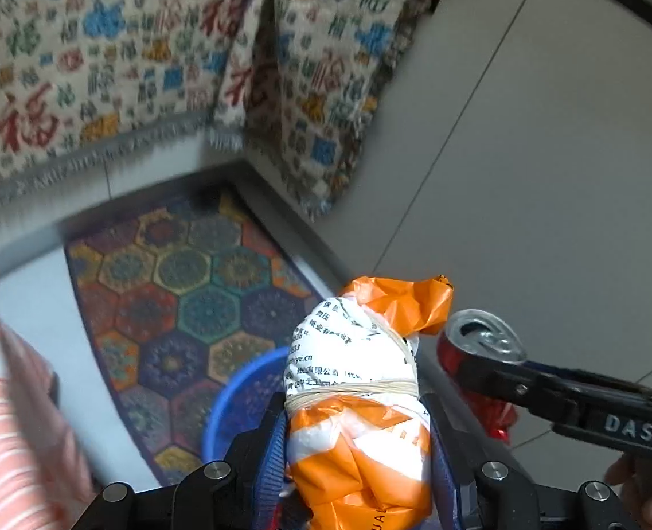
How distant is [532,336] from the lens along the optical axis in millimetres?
420

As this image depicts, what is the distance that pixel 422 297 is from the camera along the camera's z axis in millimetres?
128

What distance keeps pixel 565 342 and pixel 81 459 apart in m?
0.556

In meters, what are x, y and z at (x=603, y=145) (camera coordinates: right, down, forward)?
(0.289, -0.142, 0.278)

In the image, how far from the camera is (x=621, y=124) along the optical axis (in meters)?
0.253

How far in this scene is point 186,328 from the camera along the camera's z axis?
24.72 inches

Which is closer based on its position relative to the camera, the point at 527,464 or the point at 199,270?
the point at 527,464

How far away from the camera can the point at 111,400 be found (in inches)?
19.58

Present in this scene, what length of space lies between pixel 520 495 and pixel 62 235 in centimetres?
87.8

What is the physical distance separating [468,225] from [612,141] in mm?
231

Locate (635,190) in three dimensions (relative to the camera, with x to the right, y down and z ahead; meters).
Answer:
(0.320, -0.094, 0.263)

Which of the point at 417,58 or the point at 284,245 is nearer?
the point at 417,58

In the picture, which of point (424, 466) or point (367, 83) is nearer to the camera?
point (424, 466)

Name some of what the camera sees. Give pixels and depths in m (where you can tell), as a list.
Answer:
- patterned cloth (99, 48)
- grey cabinet wall (586, 163): 0.301 m
- blue plastic basket (225, 409): 0.327 m
- colourful hexagon-patterned rug (174, 277): 0.697 m

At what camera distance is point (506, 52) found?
1.072 ft

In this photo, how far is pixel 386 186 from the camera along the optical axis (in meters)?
0.547

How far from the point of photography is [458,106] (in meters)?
0.406

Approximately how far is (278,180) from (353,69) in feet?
1.089
